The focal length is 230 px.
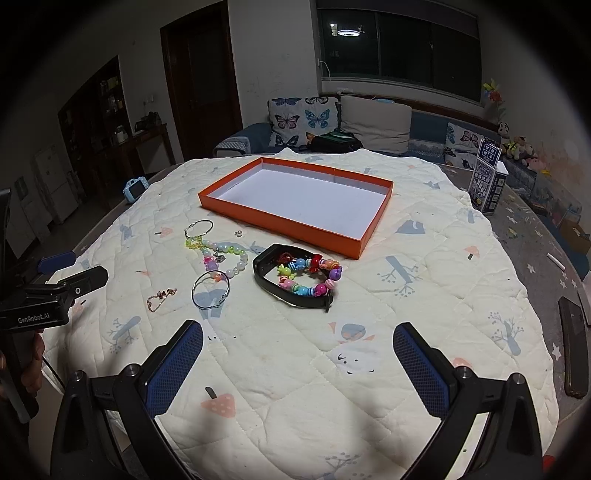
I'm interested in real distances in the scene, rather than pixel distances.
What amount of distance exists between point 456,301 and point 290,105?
6.350 feet

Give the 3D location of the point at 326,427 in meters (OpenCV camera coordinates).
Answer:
(0.022, 0.128, 0.132)

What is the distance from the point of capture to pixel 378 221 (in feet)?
1.04

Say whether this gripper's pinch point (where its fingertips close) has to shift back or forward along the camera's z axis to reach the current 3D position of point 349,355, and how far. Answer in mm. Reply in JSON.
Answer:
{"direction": "forward", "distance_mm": 47}

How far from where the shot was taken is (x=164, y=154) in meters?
2.31

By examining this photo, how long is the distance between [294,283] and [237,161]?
1.549 ft

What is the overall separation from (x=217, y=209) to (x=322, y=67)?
93.78 inches

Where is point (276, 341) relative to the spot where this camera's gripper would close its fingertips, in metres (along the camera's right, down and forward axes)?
(-0.019, 0.041, 0.065)

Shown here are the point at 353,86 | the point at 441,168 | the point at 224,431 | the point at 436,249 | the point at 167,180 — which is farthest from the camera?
the point at 353,86

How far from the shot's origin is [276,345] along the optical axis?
7.48 inches

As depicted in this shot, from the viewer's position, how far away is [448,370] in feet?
0.20

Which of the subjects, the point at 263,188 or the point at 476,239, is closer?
the point at 476,239

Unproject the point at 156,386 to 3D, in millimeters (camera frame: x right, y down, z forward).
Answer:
(-51, 47, 60)

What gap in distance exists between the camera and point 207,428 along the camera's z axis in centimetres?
13.2

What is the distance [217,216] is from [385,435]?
37.5 centimetres

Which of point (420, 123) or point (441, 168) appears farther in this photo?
point (420, 123)

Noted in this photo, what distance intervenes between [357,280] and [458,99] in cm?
301.0

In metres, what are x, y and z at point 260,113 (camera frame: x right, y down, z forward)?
(-0.359, -1.389, 1.896)

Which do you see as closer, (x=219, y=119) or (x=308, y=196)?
(x=308, y=196)

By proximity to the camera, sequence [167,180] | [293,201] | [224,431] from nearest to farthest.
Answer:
[224,431] → [293,201] → [167,180]

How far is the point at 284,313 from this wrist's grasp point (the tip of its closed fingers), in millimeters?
90

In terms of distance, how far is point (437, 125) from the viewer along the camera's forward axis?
149.4cm

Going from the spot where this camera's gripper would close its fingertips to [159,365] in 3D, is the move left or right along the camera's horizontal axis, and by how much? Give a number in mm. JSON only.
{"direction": "left", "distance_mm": 53}

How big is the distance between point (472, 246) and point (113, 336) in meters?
0.49

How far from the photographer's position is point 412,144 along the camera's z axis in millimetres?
1639

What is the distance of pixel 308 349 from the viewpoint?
185mm

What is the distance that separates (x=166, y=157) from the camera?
7.711 feet
